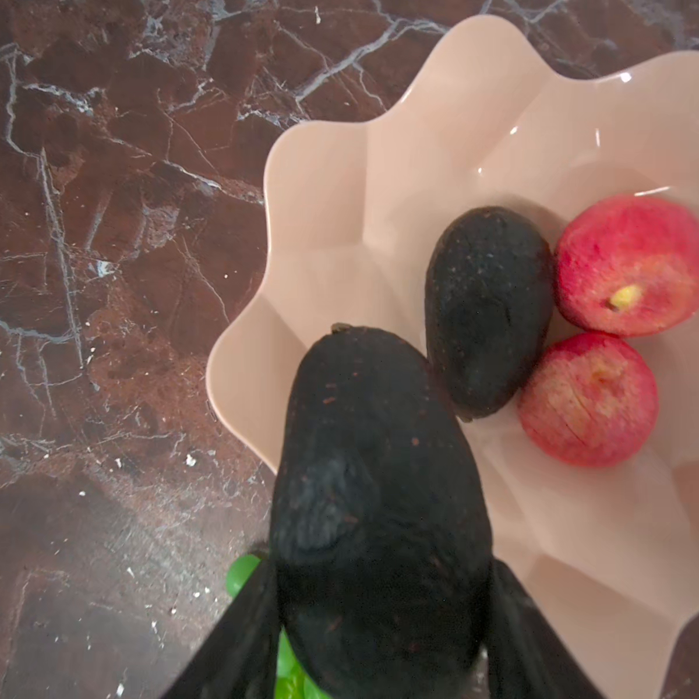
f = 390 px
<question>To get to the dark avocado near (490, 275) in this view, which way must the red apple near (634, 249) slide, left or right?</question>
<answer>left</answer>
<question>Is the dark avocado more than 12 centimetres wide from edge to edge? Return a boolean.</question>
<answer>false</answer>
